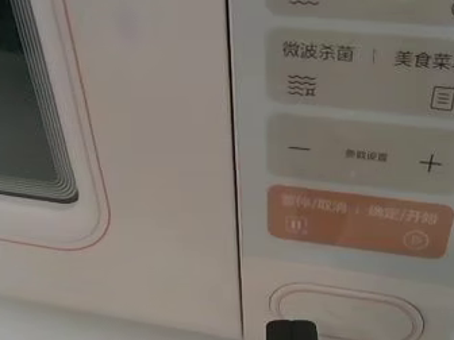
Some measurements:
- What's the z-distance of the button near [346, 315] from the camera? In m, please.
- ~0.195 m.
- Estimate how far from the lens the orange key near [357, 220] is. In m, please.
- ~0.169 m.
